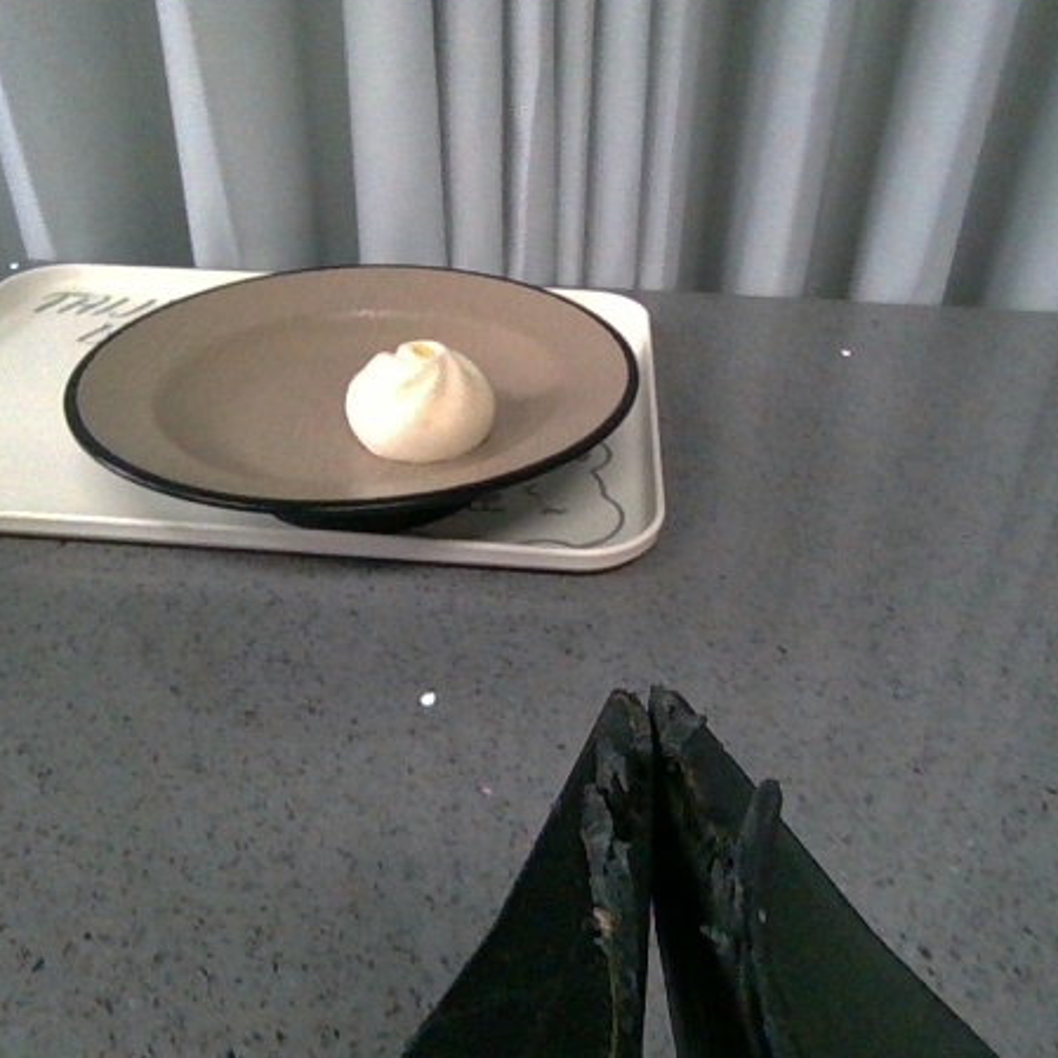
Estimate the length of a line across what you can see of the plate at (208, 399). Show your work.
Real span ≈ 21.7 cm
Opposite edges: (64, 398), (632, 398)
Apparent span = 632 − 64 = 568 px
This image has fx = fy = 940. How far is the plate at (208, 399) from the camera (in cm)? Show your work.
Depth = focal length × real span ÷ apparent span = 940 × 21.7 ÷ 568 = 35.9 cm
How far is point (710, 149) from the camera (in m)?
0.59
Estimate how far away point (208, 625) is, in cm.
32.4
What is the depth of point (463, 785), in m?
0.27
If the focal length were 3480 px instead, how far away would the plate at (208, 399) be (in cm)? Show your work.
Depth = focal length × real span ÷ apparent span = 3480 × 21.7 ÷ 568 = 133.0 cm
